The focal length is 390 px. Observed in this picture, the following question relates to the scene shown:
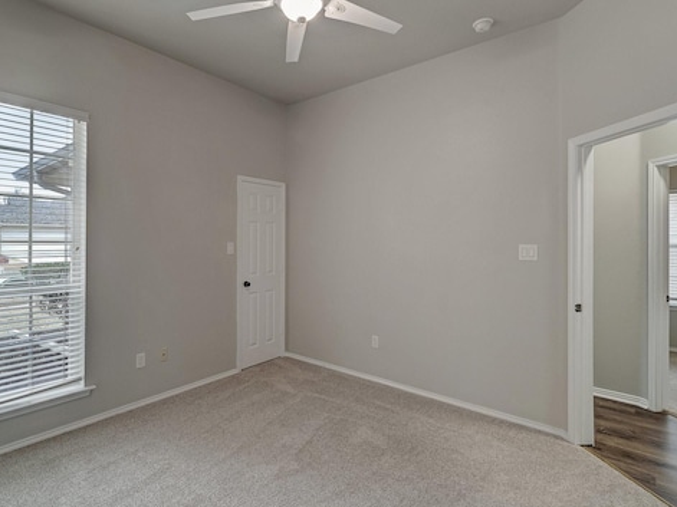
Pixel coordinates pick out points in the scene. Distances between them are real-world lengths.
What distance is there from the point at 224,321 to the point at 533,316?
276 centimetres

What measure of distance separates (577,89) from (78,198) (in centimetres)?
364

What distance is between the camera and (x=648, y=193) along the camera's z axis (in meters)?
3.53

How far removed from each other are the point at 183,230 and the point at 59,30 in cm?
175

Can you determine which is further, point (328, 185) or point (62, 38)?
point (328, 185)

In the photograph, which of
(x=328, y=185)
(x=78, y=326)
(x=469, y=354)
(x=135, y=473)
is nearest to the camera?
(x=135, y=473)

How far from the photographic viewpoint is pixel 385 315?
386 centimetres

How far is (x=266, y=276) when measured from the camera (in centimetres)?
439

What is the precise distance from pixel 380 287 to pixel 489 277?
1028 mm

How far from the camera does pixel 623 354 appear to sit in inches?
143

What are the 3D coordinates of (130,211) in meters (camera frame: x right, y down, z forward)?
(-1.73, -0.34, 3.00)

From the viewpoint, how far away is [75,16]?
8.40 feet

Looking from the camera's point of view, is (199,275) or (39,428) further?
(199,275)

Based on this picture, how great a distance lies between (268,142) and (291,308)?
1956 millimetres

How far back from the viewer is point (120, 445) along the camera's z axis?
8.25 feet

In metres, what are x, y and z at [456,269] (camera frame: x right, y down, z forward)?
(0.98, 0.13, 3.43)

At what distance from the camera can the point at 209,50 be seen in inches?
123

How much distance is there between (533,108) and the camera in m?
3.03

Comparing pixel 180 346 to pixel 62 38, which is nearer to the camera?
pixel 62 38

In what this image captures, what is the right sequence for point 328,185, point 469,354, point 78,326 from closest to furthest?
1. point 78,326
2. point 469,354
3. point 328,185

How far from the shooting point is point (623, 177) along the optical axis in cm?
363

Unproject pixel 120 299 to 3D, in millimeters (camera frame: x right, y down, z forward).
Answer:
(-1774, 371, 2955)

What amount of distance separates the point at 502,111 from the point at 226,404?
3285 millimetres
